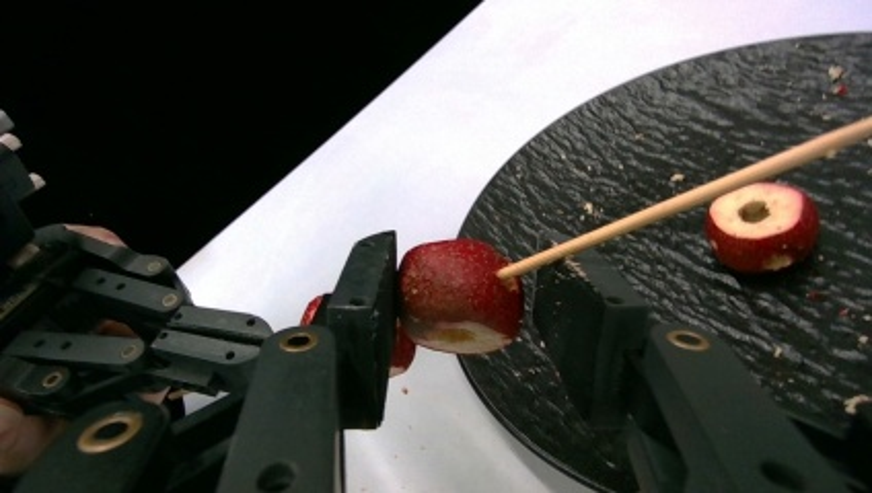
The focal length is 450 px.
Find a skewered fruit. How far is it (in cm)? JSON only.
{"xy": [457, 296], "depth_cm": 9.3}
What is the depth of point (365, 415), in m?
0.077
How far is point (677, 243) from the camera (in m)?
0.174
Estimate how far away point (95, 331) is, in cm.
18.9
